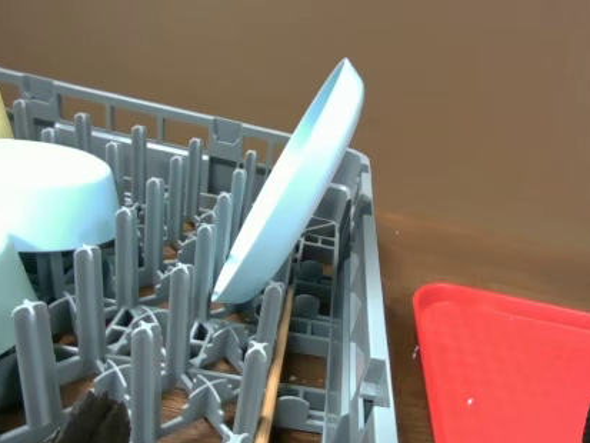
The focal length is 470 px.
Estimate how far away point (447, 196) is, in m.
0.62
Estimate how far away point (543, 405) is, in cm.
36.4
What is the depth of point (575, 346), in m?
0.45
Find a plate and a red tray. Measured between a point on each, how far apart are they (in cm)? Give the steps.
Plate: pixel (293, 180), depth ≈ 23.5 cm
Red tray: pixel (527, 386), depth ≈ 38.0 cm
Offset in the image plane ≈ 22.5 cm
Depth offset = 38.0 - 23.5 = 14.5 cm
Total distance = sqrt(offset in the image plane^2 + depth offset^2) = sqrt(22.5^2 + 14.5^2) = 26.8 cm
